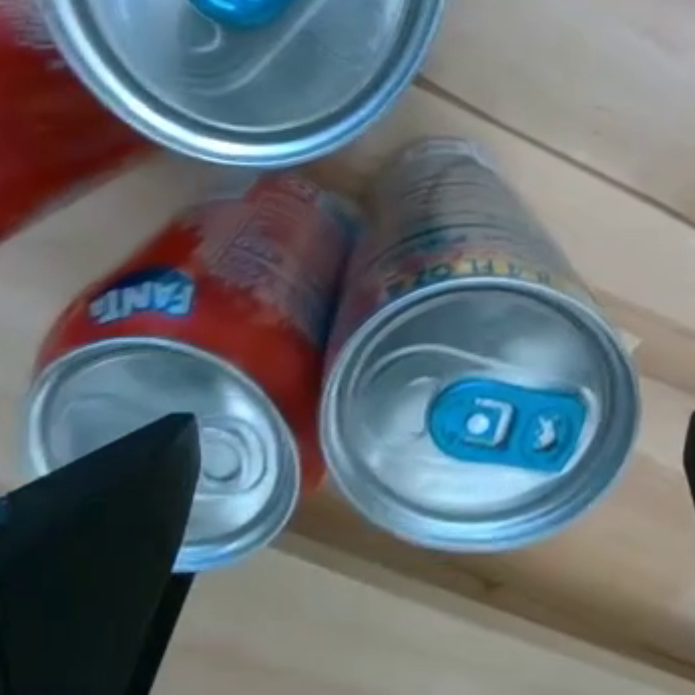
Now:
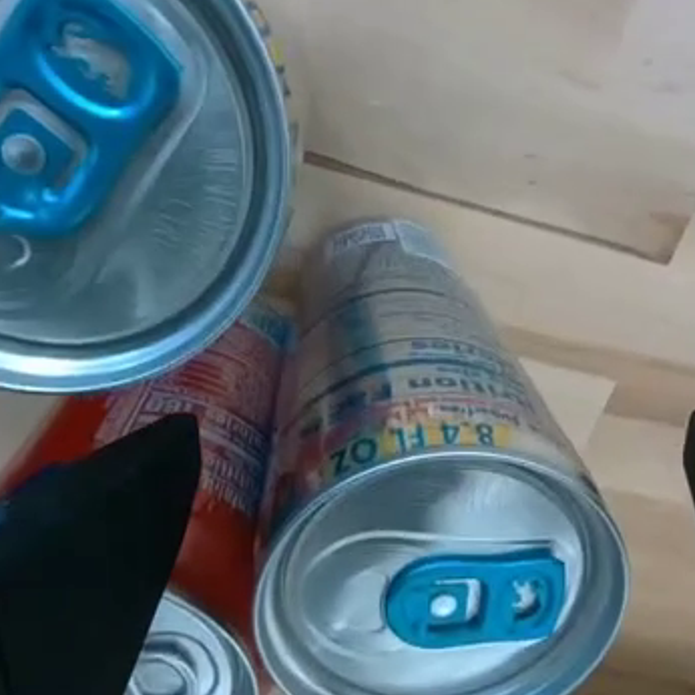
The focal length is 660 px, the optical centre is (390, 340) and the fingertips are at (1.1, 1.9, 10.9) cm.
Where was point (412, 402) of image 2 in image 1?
[485, 246]
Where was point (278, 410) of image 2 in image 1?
[346, 276]
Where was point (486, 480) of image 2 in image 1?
[533, 319]
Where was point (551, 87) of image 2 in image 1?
[636, 44]
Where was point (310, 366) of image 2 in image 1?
[386, 231]
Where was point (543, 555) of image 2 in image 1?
[570, 395]
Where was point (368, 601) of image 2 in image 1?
[416, 406]
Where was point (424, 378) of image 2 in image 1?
[496, 236]
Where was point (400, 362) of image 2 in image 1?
[475, 224]
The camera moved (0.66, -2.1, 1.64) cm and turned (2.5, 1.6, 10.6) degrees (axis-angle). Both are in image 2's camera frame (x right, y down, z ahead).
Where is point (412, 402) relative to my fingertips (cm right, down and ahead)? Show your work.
In image 1: (485, 246)
Lens distortion: small
Corrected for the turn = (485, 246) rotated by (-2.5, -1.6, -10.6) degrees = (450, 261)
Parallax in y = 261 − 402 = -141 px
Pixels from centre = 261 − 340 = -79 px
Depth = (focal length × move down − pixels from centre × move ahead) / parallax = (660 × (-2.1) − (-79) × 1.64) / (-141) = (-1386 − (-129.56)) / (-141) = -1256.44 / (-141) = 8.9 cm
Right of the camera = (x − centre x) × depth / focal length = (412 − 390) × 8.9 / 660 = 0.3 cm
Down from the camera = (y − centre y) × depth / focal length = (402 − 340) × 8.9 / 660 = 0.8 cm
Offset = (right, down, depth) − fingertips = (0.3, 0.8, 8.9) − (1.1, 1.9, 10.9) = (-0.8, -1.1, -2.0) cm
Between the fingers? maybe
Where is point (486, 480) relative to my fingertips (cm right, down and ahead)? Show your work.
In image 1: (533, 319)
Lens distortion: small
Corrected for the turn = (533, 319) rotated by (-2.5, -1.6, -10.6) degrees = (510, 324)
Parallax in y = 324 − 480 = -156 px
Pixels from centre = 324 − 340 = -16 px
Depth = (focal length × move down − pixels from centre × move ahead) / parallax = (660 × (-2.1) − (-16) × 1.64) / (-156) = (-1386 − (-26.24)) / (-156) = -1359.76 / (-156) = 8.7 cm
Right of the camera = (x − centre x) × depth / focal length = (486 − 390) × 8.7 / 660 = 1.3 cm
Down from the camera = (y − centre y) × depth / focal length = (480 − 340) × 8.7 / 660 = 1.8 cm
Offset = (right, down, depth) − fingertips = (1.3, 1.8, 8.7) − (1.1, 1.9, 10.9) = (0.2, -0.1, -2.2) cm
Between the fingers? yes
